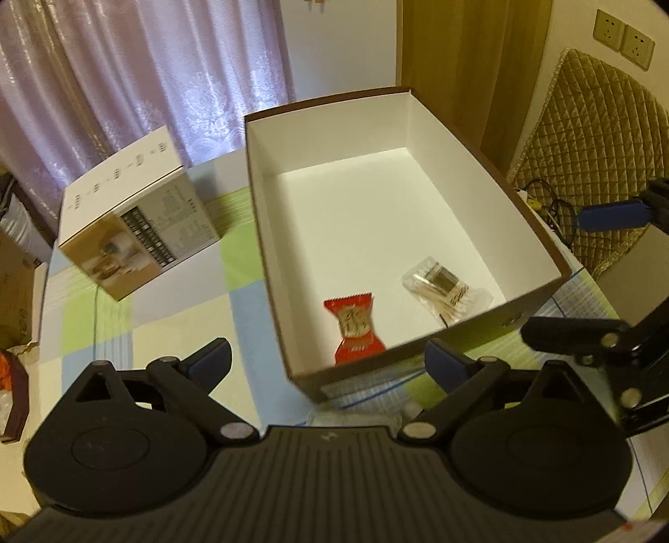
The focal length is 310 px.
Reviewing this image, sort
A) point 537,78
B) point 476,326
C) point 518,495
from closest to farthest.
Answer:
point 518,495, point 476,326, point 537,78

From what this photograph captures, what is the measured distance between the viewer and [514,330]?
305 millimetres

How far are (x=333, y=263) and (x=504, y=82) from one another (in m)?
0.702

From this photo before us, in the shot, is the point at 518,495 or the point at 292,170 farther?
the point at 292,170

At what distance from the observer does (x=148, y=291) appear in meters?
0.373

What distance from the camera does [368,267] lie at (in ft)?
1.207

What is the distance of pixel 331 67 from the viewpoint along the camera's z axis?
796 millimetres

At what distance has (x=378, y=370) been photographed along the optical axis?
0.229m

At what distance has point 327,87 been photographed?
909mm

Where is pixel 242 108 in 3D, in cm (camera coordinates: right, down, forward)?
(-39.2, -71.9, 125.6)

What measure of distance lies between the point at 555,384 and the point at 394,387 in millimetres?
232

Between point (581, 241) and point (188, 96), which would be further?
point (188, 96)

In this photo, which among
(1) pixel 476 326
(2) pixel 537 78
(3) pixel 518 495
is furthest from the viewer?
(2) pixel 537 78

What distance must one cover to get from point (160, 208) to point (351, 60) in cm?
62.4

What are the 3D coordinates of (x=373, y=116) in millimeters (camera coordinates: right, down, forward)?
(66, -221, 421)

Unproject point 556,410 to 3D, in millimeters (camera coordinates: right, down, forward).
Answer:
(57, 36, 56)

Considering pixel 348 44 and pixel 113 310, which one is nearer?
pixel 113 310

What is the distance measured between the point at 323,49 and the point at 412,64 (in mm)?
413

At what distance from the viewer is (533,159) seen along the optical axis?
0.721 meters

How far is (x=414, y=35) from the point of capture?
0.452 meters

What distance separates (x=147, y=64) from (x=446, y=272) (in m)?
1.322

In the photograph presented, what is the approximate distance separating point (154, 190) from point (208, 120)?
3.790ft

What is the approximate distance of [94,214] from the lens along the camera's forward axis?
278mm
